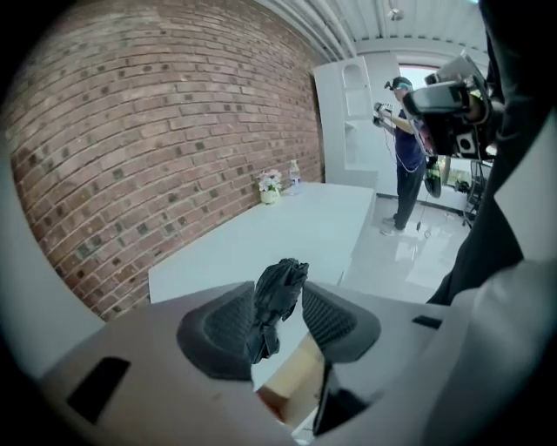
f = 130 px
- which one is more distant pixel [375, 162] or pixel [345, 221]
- pixel [375, 162]
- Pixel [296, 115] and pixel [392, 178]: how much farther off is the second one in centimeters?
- 91.5 cm
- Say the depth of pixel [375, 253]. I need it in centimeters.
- 118.3 cm
